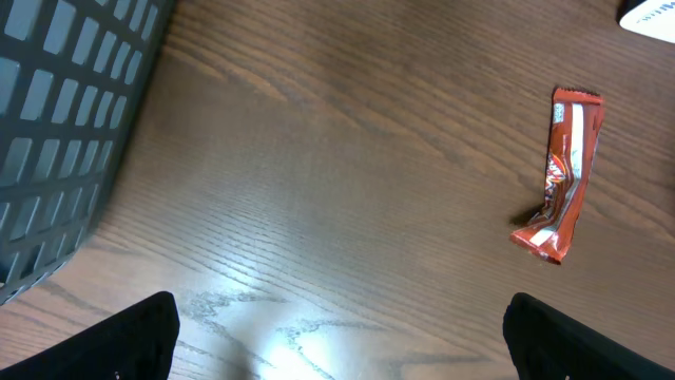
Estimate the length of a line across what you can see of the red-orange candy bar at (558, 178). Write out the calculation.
Actual span ≈ 17.2 cm
Edge pixels: (535, 255), (585, 92)
Span in pixels = √((585 - 535)² + (255 - 92)²) = 170 px
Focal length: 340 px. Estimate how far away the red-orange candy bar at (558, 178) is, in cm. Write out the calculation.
Distance = focal length × actual span / span in pixels = 340 × 17.2 / 170 = 34.4 cm
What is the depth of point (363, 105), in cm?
32.9
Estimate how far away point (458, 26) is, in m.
0.33
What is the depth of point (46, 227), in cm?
22.3
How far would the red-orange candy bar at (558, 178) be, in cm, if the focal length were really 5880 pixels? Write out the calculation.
Distance = focal length × actual span / span in pixels = 5880 × 17.2 / 170 = 594.9 cm
